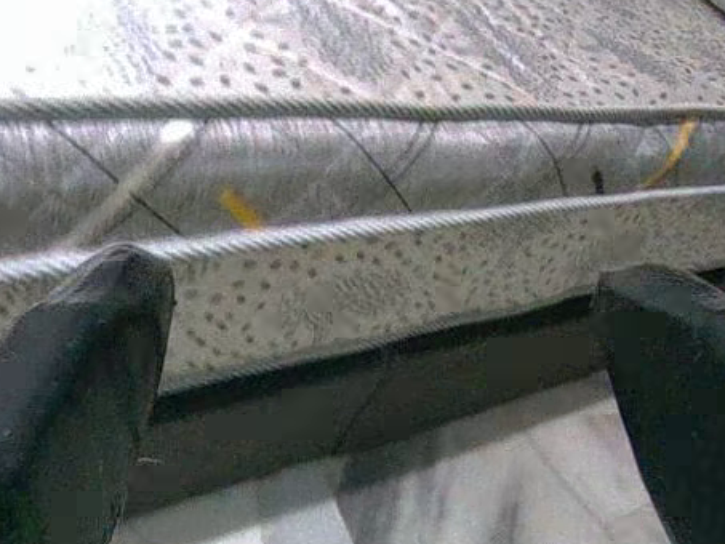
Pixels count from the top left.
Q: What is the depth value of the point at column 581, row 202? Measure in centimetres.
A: About 48.1cm.
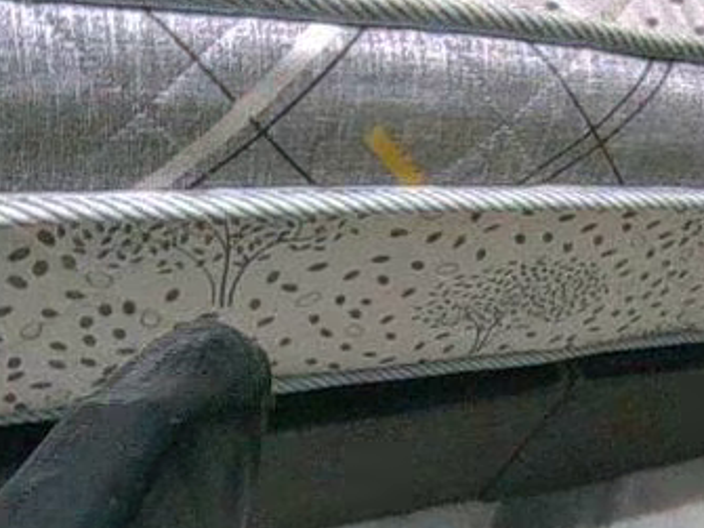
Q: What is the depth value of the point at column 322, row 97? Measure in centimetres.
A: About 30.5cm.
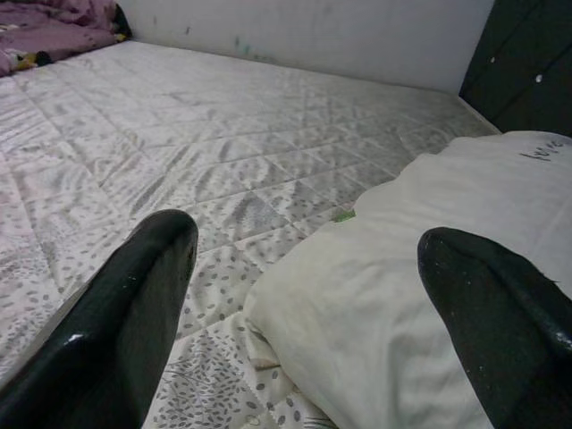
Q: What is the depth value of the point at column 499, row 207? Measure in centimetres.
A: About 31.0cm.
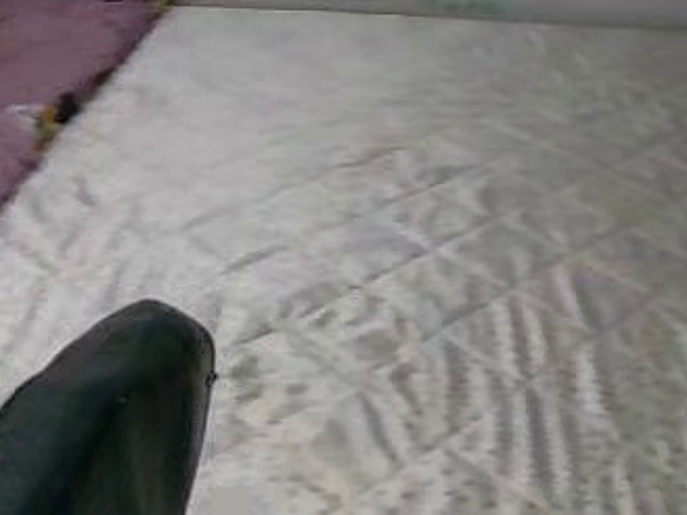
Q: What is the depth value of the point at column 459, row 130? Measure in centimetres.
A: About 104.6cm.
